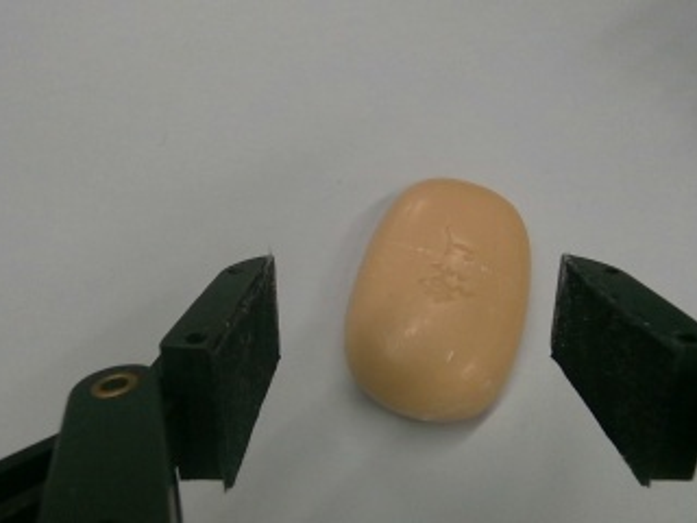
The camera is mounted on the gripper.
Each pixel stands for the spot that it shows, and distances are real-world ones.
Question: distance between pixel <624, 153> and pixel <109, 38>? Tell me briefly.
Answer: Close to 0.264 m.

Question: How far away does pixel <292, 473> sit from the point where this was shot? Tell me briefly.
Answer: Approximately 0.146 m.

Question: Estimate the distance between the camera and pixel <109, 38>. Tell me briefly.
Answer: Around 0.248 m.

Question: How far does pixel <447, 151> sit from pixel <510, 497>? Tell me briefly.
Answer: Close to 0.143 m.

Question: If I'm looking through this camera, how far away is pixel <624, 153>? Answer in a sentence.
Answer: It's about 0.219 m away.

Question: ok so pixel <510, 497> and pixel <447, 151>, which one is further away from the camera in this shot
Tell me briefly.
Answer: Pixel <447, 151>.

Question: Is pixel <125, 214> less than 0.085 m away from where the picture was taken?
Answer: no

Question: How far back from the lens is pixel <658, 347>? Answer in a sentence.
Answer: I'd estimate 0.069 m.

